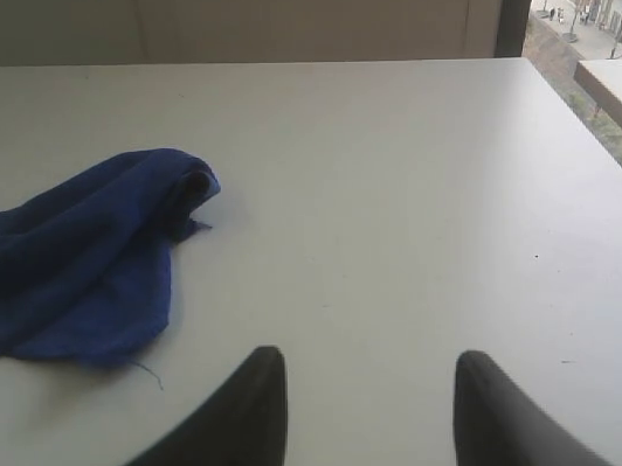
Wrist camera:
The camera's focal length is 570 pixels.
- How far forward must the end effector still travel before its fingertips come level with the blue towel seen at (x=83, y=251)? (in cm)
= 23.8
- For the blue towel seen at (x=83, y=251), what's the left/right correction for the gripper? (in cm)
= left by 17.6
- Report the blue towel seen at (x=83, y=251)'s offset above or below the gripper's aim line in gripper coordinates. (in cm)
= down by 6.3
